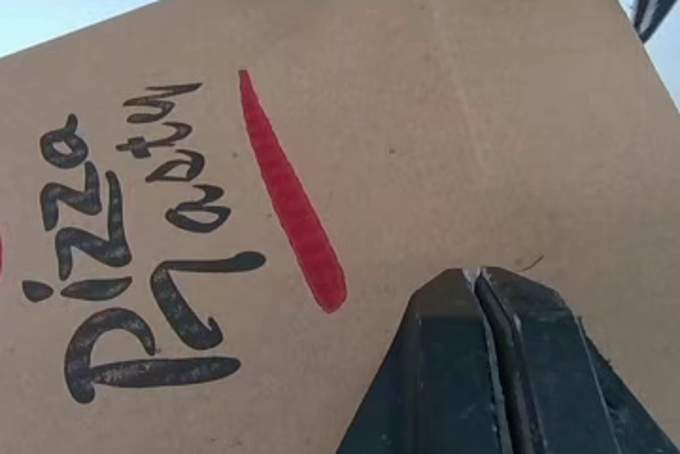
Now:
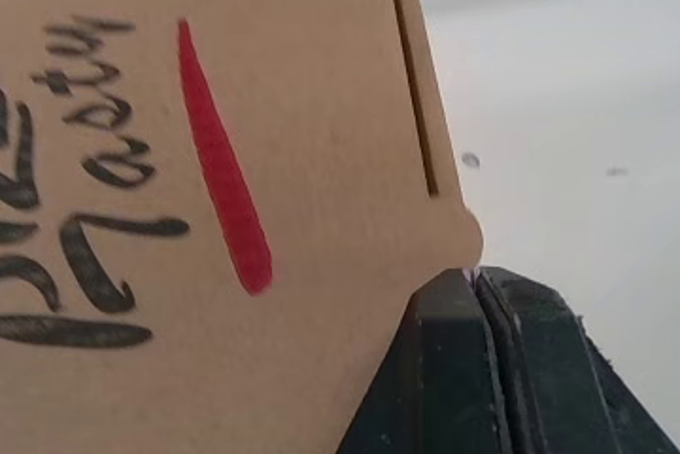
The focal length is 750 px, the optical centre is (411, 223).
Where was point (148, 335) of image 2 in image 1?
[236, 365]
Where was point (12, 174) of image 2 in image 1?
[106, 236]
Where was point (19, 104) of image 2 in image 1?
[108, 173]
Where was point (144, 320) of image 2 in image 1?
[232, 351]
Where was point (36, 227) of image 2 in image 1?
[130, 280]
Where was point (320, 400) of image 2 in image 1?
hidden
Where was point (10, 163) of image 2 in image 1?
[104, 226]
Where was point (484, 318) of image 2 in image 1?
on the gripper
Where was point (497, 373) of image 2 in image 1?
on the gripper
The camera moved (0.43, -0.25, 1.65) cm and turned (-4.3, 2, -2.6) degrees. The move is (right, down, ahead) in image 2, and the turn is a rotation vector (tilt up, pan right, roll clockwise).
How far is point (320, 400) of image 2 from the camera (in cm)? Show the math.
In image 1: hidden, so can't triangulate
Depth ≈ 9.5 cm
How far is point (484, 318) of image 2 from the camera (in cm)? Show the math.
In image 1: it moves with the camera, so can't triangulate
Depth ≈ 7.8 cm
